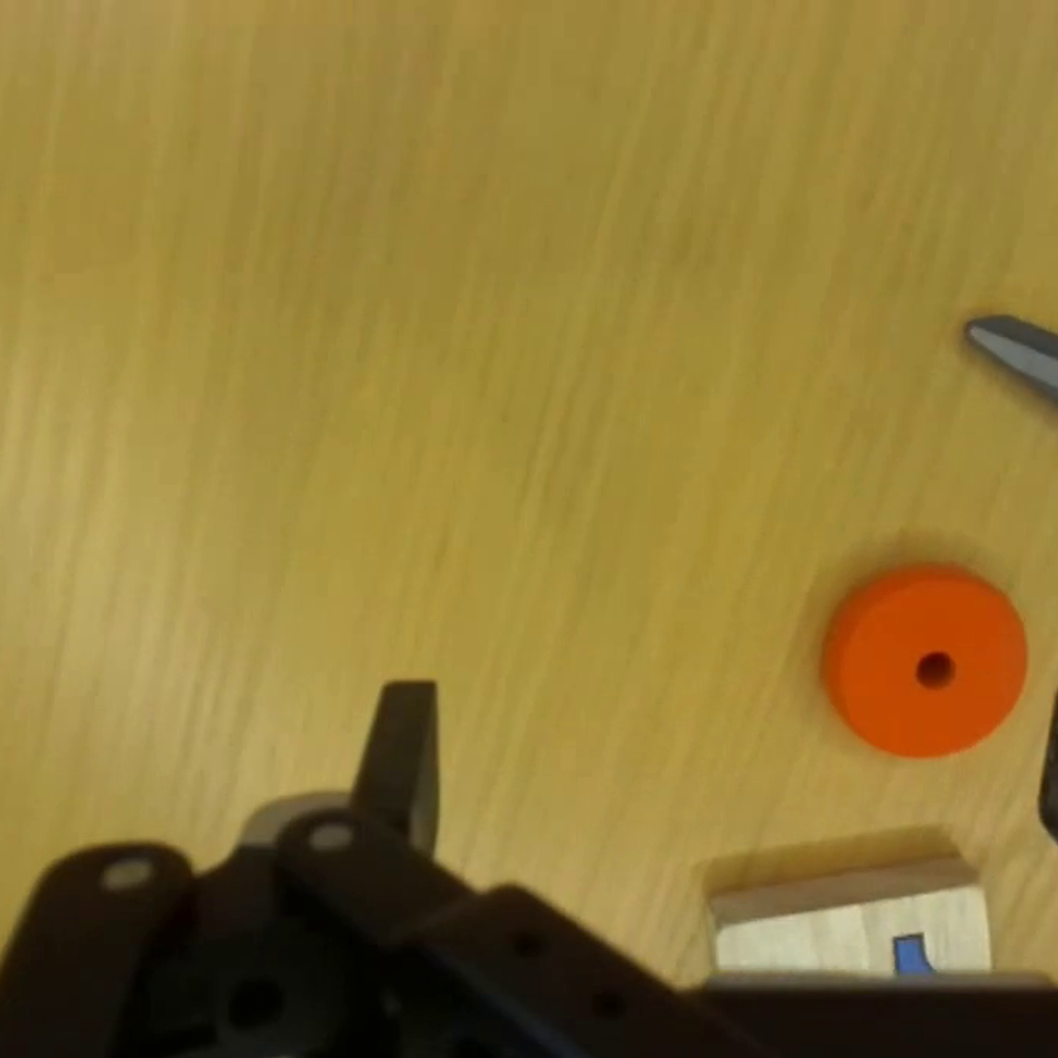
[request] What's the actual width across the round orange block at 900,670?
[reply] 0.037 meters.
